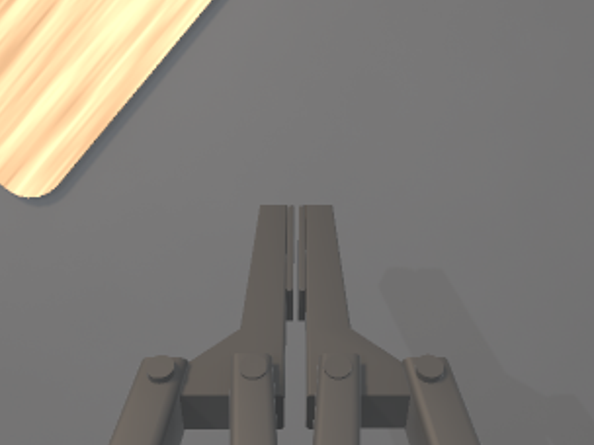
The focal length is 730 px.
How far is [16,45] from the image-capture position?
0.666 feet

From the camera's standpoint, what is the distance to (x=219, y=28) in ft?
0.68

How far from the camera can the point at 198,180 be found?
21.4cm

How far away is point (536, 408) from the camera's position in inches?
9.13

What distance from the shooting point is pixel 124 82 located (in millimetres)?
206

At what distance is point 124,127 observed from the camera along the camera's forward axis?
211 mm

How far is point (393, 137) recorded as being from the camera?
215mm
